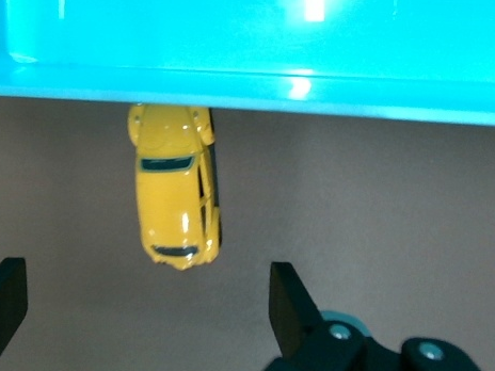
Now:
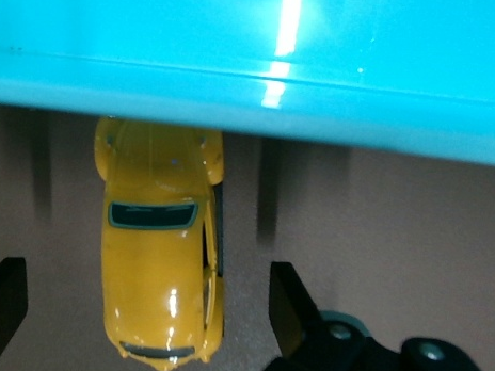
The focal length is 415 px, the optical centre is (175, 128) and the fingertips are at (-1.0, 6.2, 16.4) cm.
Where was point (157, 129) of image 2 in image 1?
[167, 110]
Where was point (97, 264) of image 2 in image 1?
[134, 198]
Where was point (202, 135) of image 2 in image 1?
[195, 111]
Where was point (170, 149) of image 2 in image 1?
[175, 122]
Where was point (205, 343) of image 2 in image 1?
[205, 245]
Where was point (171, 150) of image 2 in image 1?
[176, 122]
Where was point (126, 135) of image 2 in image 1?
[148, 114]
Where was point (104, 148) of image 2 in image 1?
[134, 124]
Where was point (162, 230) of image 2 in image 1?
[172, 172]
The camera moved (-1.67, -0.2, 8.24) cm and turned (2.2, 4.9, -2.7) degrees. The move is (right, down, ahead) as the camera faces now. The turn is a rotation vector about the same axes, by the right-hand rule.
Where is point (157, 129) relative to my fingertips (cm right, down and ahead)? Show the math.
Same point in image 1: (167, 110)
Lens distortion: small
Corrected for the turn = (167, 110) rotated by (-2.2, -4.9, 2.7) degrees = (132, 125)
Shift in x = 132 - 157 = -25 px
Pixels from centre = 132 - 175 = -43 px
Depth = (focal length * move right - pixels from centre * move ahead) / shift = (415 * (-1.67) - (-43) * 8.24) / (-25) = (-693.05 - (-354.32)) / (-25) = -338.73 / (-25) = 13.5 cm
Right of the camera = (x - centre x) * depth / focal length = (157 - 175) * 13.5 / 415 = -0.6 cm
Down from the camera = (y - centre y) * depth / focal length = (129 - 128) * 13.5 / 415 = 0.0 cm
From the fingertips = (right, down, depth) - fingertips = (-0.6, 0.0, 13.5) - (-1.0, 6.2, 16.4) = (0.4, -6.2, -2.9) cm
Between the fingers? no
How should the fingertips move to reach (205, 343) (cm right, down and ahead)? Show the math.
Same point in image 1: (205, 245)
Lens distortion: small
Corrected for the turn = (205, 245) rotated by (-2.2, -4.9, 2.7) degrees = (164, 263)
Shift in y = 263 - 343 = -80 px
Pixels from centre = 263 - 128 = 135 px
Depth = (focal length * move down - pixels from centre * move ahead) / shift = (415 * (-0.2) - 135 * 8.24) / (-80) = (-83 - 1112.4) / (-80) = -1195.4 / (-80) = 14.9 cm
Right of the camera = (x - centre x) * depth / focal length = (205 - 175) * 14.9 / 415 = 1.1 cm
Down from the camera = (y - centre y) * depth / focal length = (343 - 128) * 14.9 / 415 = 7.7 cm
From the fingertips = (right, down, depth) - fingertips = (1.1, 7.7, 14.9) - (-1.0, 6.2, 16.4) = (2.1, 1.5, -1.5) cm
Between the fingers? maybe
